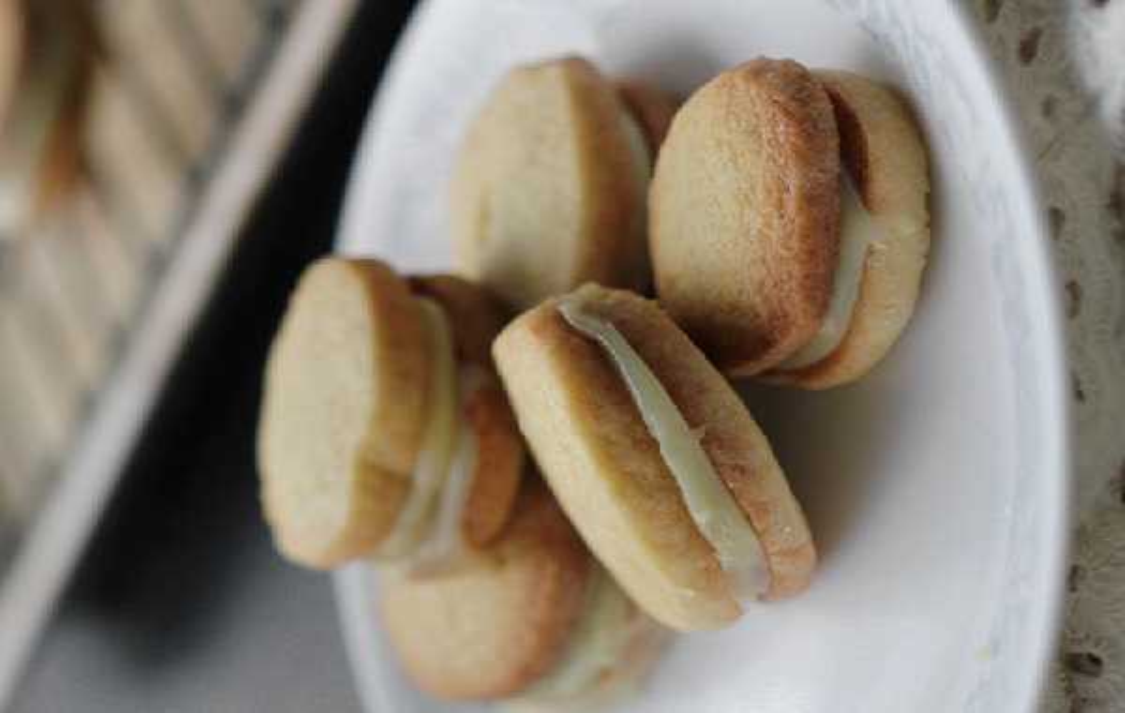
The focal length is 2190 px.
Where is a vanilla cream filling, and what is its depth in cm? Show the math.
Pixel: (683, 460)
Edges: (574, 299), (762, 591)
Size in the image = √((762 − 574)² + (591 − 299)²) = 347 px
True size ≈ 4.1 cm
Depth = focal length × true size / size in the image = 2190 × 4.1 / 347 = 25.9 cm
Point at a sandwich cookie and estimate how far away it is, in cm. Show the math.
Pixel: (655, 458)
Edges: (542, 304), (760, 597)
Size in the image = √((760 − 542)² + (597 − 304)²) = 365 px
True size ≈ 4.3 cm
Depth = focal length × true size / size in the image = 2190 × 4.3 / 365 = 25.8 cm
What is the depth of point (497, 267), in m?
0.32
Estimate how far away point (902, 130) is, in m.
0.25
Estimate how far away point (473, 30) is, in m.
0.34
